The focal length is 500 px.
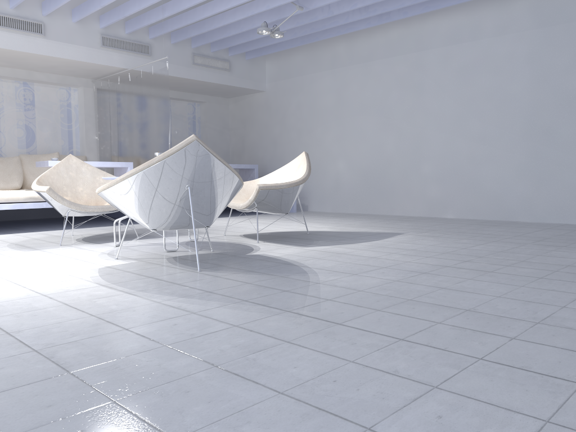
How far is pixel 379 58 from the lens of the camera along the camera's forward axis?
686 cm

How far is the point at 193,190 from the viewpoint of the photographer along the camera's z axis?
2.89 m

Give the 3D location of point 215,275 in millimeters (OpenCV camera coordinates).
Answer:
(-387, 316, 2652)

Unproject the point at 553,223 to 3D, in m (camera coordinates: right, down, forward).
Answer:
(2.90, 0.08, 5.45)

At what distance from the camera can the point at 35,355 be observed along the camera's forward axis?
146 cm

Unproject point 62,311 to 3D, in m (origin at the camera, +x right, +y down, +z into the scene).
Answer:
(-0.88, 0.37, 1.94)

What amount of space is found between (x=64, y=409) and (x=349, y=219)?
17.2 ft

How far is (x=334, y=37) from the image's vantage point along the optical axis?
7388 millimetres

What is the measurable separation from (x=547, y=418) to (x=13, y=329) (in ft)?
5.33

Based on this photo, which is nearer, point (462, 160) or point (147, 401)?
point (147, 401)

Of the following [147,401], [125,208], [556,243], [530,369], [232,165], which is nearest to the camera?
[147,401]

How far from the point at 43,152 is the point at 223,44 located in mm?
3022

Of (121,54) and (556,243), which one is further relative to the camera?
(121,54)

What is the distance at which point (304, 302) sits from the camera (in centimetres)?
205

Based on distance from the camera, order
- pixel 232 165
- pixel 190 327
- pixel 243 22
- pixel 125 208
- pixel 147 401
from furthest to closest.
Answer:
pixel 232 165
pixel 243 22
pixel 125 208
pixel 190 327
pixel 147 401

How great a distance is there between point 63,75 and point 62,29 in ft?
3.70

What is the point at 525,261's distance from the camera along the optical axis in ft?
9.82

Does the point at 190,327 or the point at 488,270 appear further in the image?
the point at 488,270

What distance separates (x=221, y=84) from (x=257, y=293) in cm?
613

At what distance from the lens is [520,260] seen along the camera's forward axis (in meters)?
3.02

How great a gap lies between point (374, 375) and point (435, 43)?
5857mm

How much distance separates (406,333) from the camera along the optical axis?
1621mm

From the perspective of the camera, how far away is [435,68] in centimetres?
631
